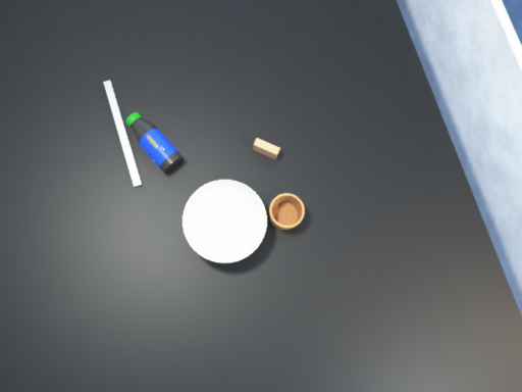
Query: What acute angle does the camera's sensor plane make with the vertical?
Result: Roughly 77°.
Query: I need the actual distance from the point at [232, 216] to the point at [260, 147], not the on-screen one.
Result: Roughly 5.7 inches.
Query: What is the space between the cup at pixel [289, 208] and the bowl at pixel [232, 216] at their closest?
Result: Roughly 0.5 inches.
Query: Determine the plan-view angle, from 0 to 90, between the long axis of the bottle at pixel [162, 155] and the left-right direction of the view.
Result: Roughly 48°.
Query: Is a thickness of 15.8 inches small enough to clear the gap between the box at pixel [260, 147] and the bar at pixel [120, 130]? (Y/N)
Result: N.
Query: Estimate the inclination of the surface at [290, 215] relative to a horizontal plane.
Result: Roughly 1°.
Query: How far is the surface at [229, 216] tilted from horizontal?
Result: Roughly 0°.
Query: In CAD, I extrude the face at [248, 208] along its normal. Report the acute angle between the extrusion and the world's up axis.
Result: Roughly 50°.
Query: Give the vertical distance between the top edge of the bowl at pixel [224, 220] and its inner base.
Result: Roughly 2.6 inches.
